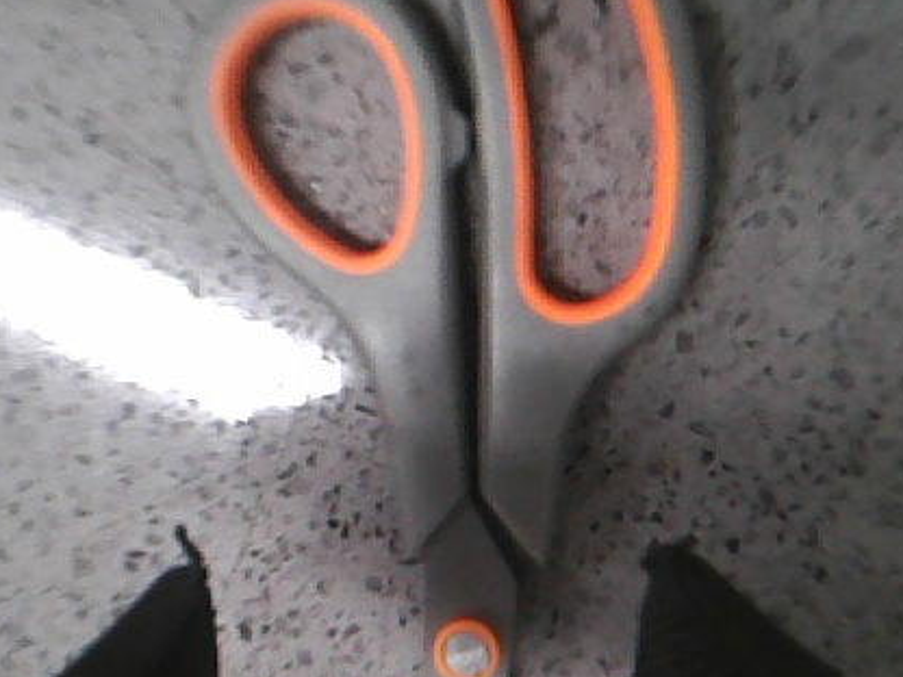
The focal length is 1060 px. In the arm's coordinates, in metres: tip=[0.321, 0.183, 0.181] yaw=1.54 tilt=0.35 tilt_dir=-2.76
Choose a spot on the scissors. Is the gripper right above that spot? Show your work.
Scissors: at (476, 411)
Where the gripper would land: (487, 535)
Offset right in the picture ≈ -0.002 m
Offset up in the picture ≈ 0.020 m
Picture right, in the arm's axes = (cos(yaw), sin(yaw)) = (cos(1.54), sin(1.54)) = (0.031, 1.000)
Picture up, in the arm's axes = (-sin(yaw), cos(yaw)) = (-1.000, 0.031)
Move = offset right × picture right + offset up × picture up = -0.002 × (0.031, 1.000) + 0.020 × (-1.000, 0.031) = (-0.020, -0.001) m
Goal = tip + move = (0.321, 0.183) + (-0.020, -0.001) = (0.301, 0.182) m
Distance to move = √((-0.020)² + (-0.001)²) = 0.02002 m
Lined up (within 0.02 m)? 0.02002 ≥ 0.02, so no
